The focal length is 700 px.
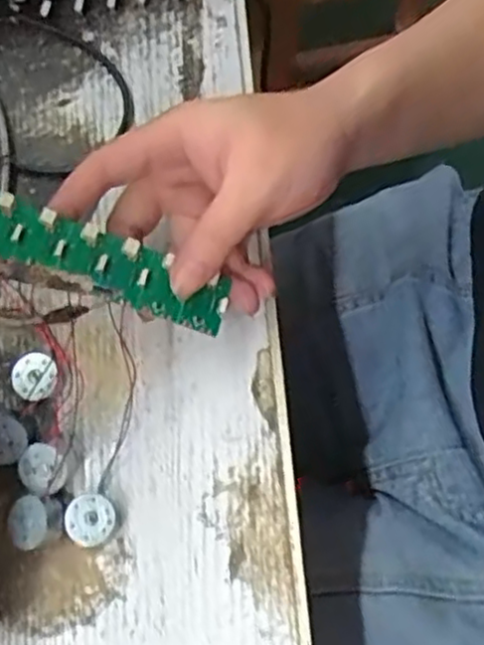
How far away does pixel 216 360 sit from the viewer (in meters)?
0.355

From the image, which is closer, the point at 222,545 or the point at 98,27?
the point at 222,545

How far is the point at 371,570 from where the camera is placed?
1.318 ft

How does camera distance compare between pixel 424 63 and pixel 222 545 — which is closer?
pixel 222 545

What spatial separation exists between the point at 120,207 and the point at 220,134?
0.063 meters

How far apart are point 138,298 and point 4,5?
217 millimetres

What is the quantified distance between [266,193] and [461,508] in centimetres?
21.9

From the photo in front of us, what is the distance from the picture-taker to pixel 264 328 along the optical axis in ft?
1.177

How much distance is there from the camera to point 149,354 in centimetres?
35.6

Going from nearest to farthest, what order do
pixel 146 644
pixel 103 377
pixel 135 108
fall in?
1. pixel 146 644
2. pixel 103 377
3. pixel 135 108

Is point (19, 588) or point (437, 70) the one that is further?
point (437, 70)

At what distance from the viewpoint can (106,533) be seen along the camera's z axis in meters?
0.317

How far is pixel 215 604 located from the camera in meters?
0.316

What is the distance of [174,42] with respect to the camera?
417 mm

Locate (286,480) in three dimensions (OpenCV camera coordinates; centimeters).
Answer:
(2.1, 7.5, 33.5)

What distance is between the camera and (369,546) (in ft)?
1.366

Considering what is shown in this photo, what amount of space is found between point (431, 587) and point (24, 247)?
0.928ft

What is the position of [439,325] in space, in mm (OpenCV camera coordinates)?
(125, 2, 456)

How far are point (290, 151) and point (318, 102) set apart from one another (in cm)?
4.2

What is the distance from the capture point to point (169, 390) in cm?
35.0

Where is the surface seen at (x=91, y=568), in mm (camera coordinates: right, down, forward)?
(-70, 114, 322)

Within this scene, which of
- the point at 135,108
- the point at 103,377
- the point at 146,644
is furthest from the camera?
the point at 135,108

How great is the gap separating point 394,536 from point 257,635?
0.136 meters
